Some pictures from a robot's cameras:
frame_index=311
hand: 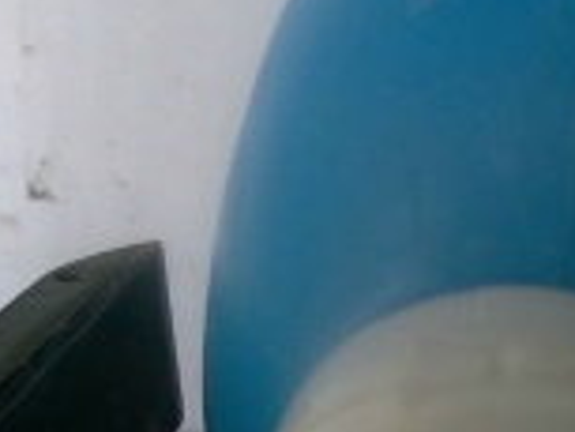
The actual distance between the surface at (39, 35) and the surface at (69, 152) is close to 3.2 cm.
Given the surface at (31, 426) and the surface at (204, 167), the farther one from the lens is the surface at (204, 167).
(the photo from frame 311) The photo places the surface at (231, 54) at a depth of 22.9 cm.
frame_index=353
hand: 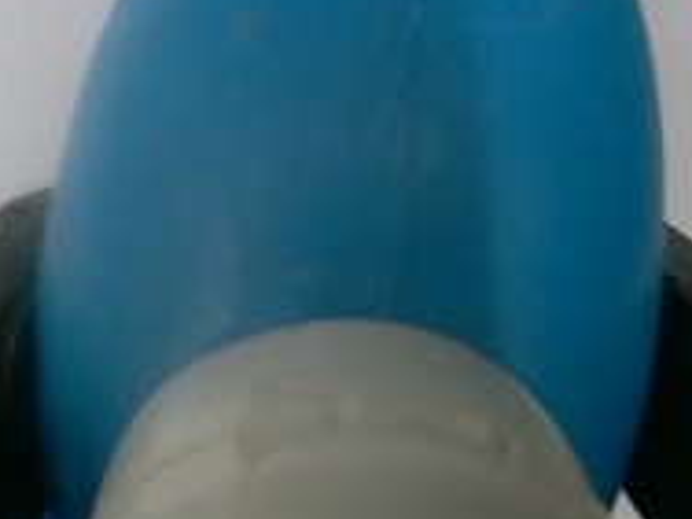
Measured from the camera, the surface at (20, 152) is 21.9 cm away.
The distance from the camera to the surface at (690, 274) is 8.9 cm.
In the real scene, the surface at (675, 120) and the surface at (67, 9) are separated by 17.3 cm, point to point.
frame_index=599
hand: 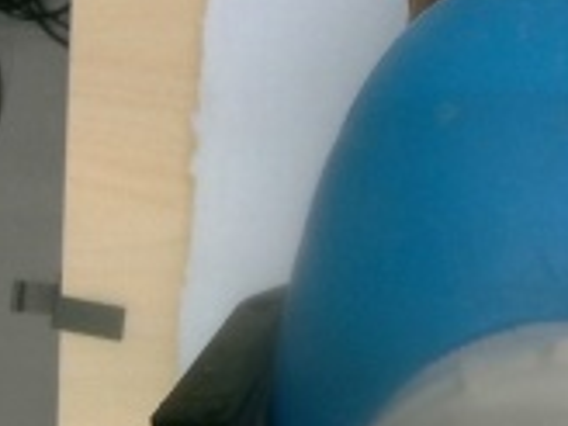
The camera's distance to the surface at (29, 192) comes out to 127.3 cm.
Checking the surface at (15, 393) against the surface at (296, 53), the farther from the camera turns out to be the surface at (15, 393).
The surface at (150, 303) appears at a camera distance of 48.4 cm.
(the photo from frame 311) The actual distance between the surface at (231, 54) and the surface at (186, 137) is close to 2.7 cm.
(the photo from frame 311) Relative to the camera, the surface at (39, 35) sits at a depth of 23.9 cm.
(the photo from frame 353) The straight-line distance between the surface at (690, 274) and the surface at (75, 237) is 6.3 cm.
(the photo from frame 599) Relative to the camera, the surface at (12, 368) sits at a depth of 128.9 cm.
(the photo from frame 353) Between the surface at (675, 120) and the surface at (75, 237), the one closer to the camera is the surface at (75, 237).
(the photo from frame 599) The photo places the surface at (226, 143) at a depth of 46.0 cm.
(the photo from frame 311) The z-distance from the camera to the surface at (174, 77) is 23.4 cm.
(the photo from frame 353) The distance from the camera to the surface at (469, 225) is 6.8 cm.
